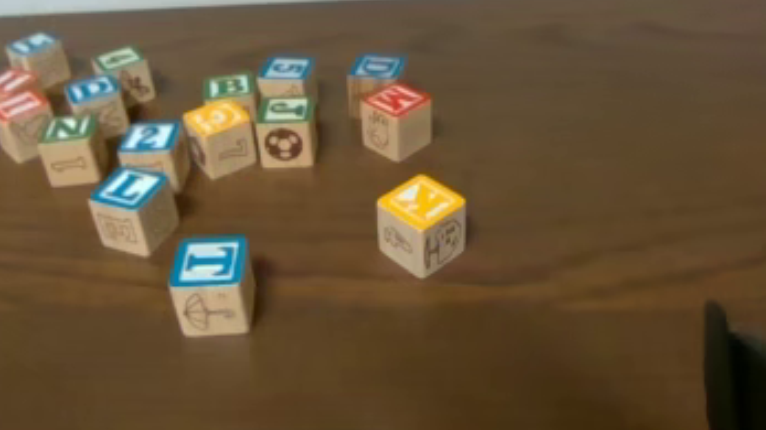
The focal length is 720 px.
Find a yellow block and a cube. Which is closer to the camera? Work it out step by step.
Yellow block: pixel (221, 113), depth ≈ 40.8 cm
Cube: pixel (133, 199), depth ≈ 34.6 cm
Depths: 34.6 < 40.8
Answer: cube
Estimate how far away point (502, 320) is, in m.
0.31
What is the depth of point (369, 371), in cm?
28.9
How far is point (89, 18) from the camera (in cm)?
62.1
